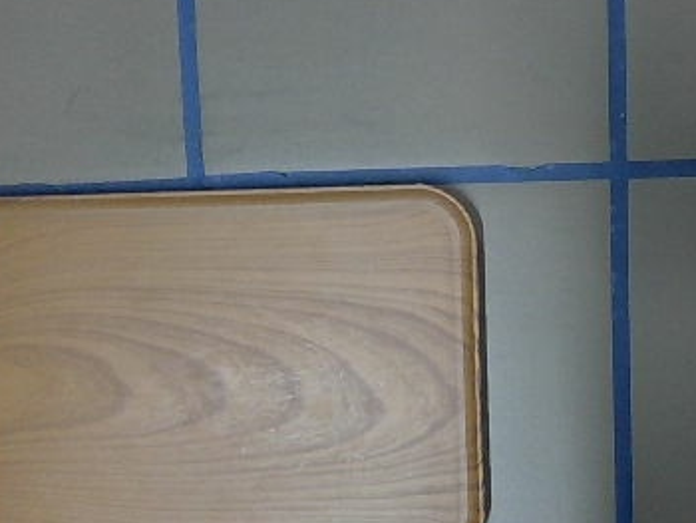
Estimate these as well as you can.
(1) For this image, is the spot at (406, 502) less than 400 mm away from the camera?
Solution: nope
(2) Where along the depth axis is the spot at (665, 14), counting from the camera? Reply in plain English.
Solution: 494 mm.
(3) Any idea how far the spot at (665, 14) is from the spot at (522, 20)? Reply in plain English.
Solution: It comes to 80 mm.
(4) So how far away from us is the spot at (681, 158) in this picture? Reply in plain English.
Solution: Its depth is about 498 mm.
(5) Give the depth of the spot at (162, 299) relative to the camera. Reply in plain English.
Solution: That's 555 mm.
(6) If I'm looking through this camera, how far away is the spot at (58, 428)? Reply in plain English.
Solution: It's roughly 571 mm from the lens.
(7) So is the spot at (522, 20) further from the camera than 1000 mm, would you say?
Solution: nope
